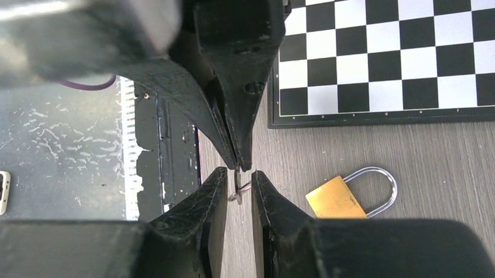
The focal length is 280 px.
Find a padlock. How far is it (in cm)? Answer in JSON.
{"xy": [333, 203], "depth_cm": 33.7}
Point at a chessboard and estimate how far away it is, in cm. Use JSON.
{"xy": [398, 54], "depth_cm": 32.4}
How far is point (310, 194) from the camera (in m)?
0.35
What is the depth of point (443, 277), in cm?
3.1
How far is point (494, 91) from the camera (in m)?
0.29
